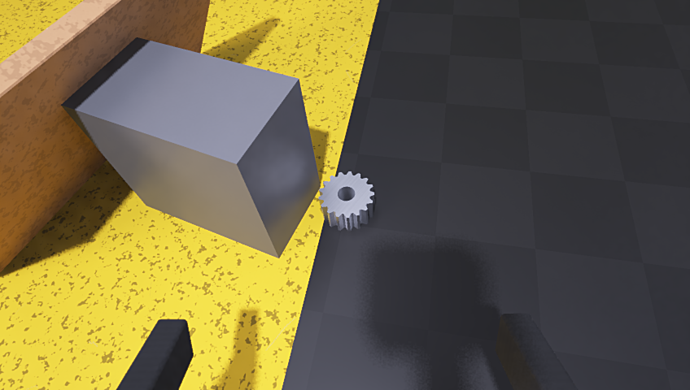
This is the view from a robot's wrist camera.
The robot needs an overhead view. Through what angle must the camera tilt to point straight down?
35°
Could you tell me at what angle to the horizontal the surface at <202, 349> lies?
0°
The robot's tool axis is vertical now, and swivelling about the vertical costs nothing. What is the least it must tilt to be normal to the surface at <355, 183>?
0°
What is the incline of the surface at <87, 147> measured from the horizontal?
59°
